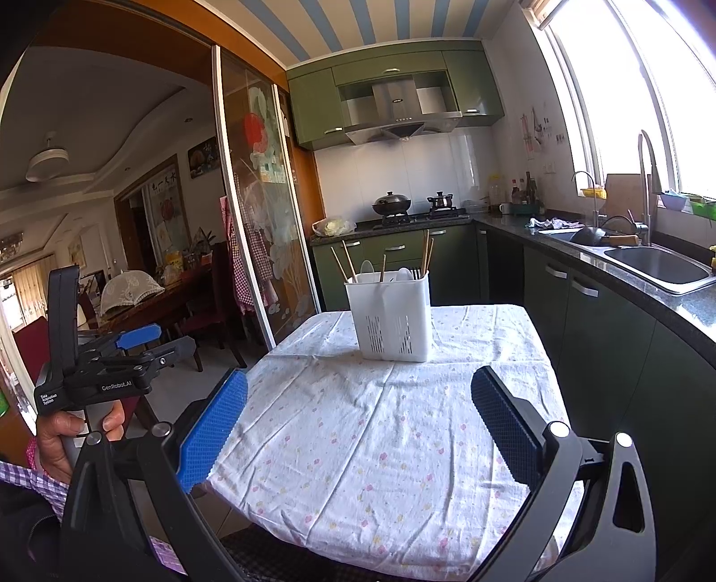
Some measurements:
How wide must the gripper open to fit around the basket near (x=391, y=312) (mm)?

Roughly 141 mm.

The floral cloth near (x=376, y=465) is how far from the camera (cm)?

About 28.9 cm.

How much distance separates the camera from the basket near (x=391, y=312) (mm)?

470 mm from the camera.

